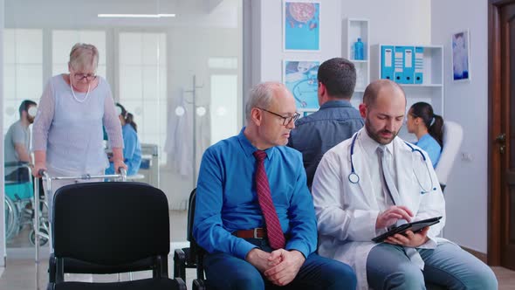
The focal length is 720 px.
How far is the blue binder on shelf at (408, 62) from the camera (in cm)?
666.4
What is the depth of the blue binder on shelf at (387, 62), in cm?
658.2
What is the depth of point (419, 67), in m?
6.70
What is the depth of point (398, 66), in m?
6.64
